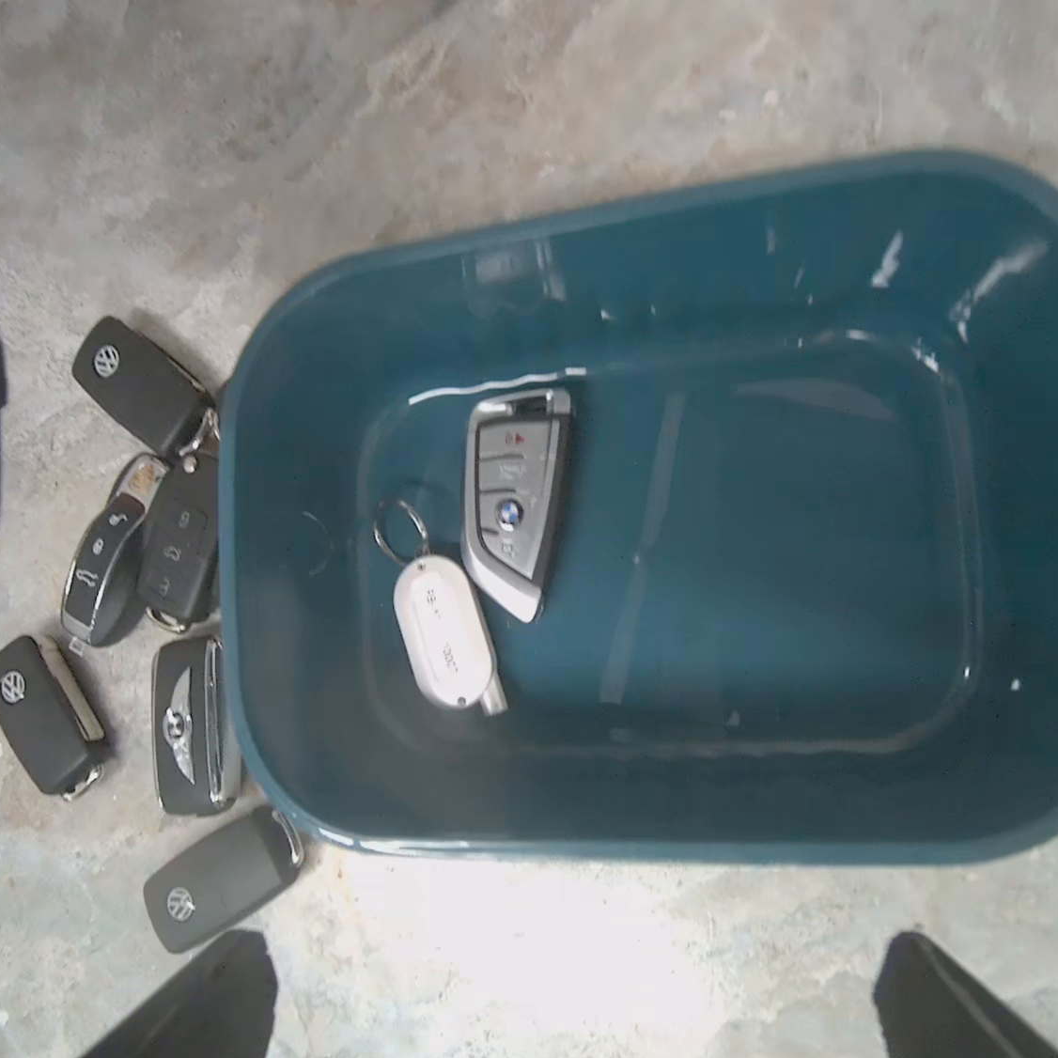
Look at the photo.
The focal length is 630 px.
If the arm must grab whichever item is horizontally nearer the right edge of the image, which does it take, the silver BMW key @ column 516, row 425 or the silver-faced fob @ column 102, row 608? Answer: the silver BMW key
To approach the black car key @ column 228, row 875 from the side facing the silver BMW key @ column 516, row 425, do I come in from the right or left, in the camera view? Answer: right
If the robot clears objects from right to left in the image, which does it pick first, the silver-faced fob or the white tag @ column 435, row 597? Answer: the white tag
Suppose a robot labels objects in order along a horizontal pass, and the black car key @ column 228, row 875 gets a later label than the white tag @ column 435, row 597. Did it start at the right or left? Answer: right
